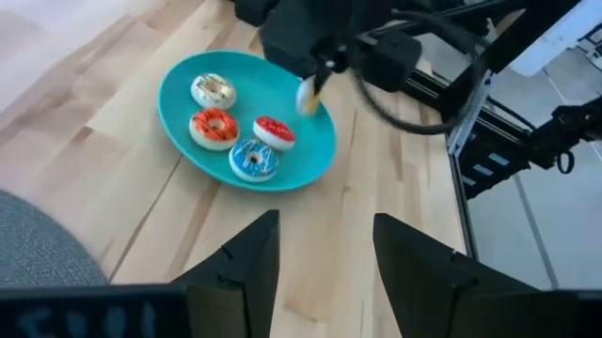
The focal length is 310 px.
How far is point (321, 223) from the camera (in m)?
0.33
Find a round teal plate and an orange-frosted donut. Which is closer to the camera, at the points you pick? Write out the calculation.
Round teal plate: pixel (266, 84), depth ≈ 41.0 cm
Orange-frosted donut: pixel (213, 126), depth ≈ 30.8 cm
Depths: 30.8 < 41.0
Closer to the camera: orange-frosted donut
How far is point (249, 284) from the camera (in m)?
0.06
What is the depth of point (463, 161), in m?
0.70
